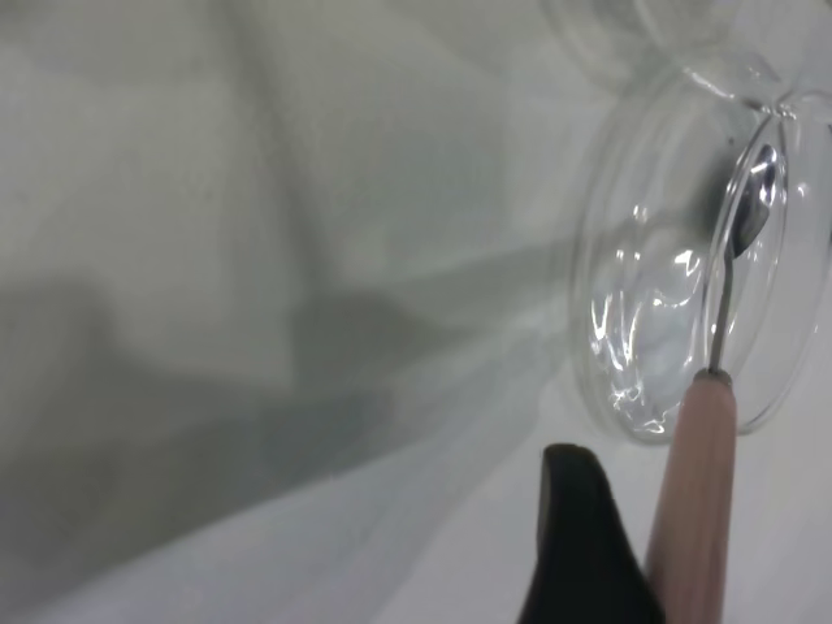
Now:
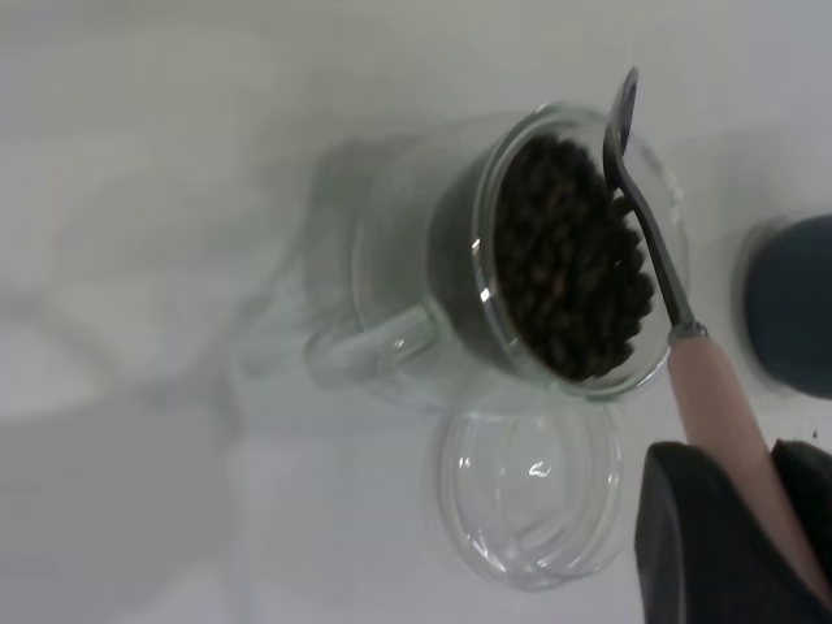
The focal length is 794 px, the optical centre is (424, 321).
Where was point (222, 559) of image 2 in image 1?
[202, 234]
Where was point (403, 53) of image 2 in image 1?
out of view
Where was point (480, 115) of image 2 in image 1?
out of view
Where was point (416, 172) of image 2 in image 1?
out of view
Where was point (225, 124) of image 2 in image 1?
out of view
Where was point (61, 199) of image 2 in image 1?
out of view
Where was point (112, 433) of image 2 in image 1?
out of view
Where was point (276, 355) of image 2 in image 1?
out of view
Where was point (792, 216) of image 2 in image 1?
out of view
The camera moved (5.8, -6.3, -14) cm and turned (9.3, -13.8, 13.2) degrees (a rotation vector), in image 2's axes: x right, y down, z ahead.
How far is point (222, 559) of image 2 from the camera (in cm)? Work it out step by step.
Match in image 1: (202, 234)
Lens distortion: small
Corrected for the turn = (202, 234) rotated by (-9.3, 13.8, -13.2) degrees = (399, 393)
Shift in x = 399 - 222 = 177 px
Pixels from centre = 399 - 424 = -25 px
Depth = (focal length * move right - pixels from centre * move ahead) / shift = (794 * 5.8 - (-25) * (-14)) / 177 = (4605.2 - 350) / 177 = 4255.2 / 177 = 24.0 cm
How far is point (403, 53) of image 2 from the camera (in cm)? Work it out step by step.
Match in image 1: out of view, so can't triangulate
Depth ~ 29.0 cm
